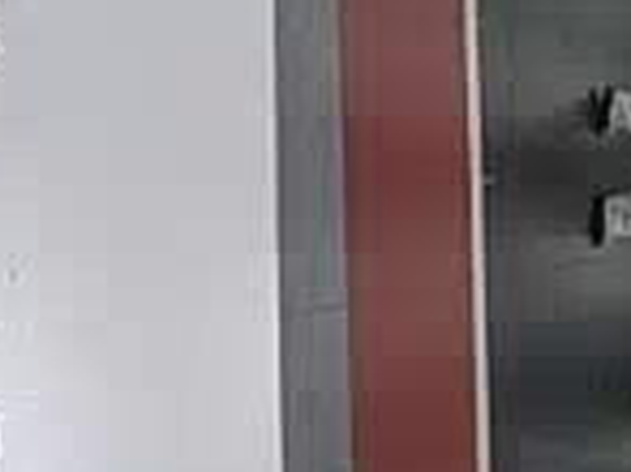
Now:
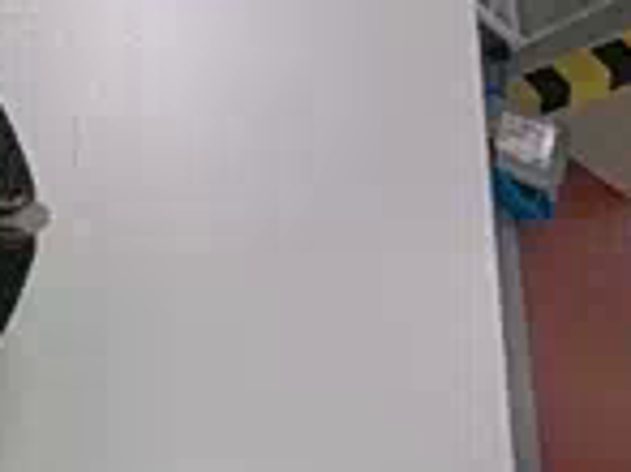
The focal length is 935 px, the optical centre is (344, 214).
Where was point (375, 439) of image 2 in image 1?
[146, 127]
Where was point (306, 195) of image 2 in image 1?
out of view
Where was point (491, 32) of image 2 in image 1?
out of view
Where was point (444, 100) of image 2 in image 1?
out of view
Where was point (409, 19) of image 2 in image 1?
out of view
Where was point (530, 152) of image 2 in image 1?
out of view
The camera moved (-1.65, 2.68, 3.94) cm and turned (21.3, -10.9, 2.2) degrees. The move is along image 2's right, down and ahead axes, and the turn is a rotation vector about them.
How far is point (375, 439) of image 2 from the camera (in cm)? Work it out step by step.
In image 1: (146, 127)
Lens distortion: small
With the camera's turn undone = (146, 127) rotated by (-21.3, 10.9, -2.2) degrees = (329, 485)
Shift in x = 329 − 375 = -46 px
Pixels from centre = 329 − 344 = -15 px
Depth = (focal length × move right − pixels from centre × move ahead) / shift = (935 × (-1.65) − (-15) × 3.94) / (-46) = (-1542.75 − (-59.1)) / (-46) = -1483.65 / (-46) = 32.3 cm
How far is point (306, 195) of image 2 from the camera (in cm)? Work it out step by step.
In image 1: out of view, so can't triangulate
Depth by eye ≈ 33.0 cm
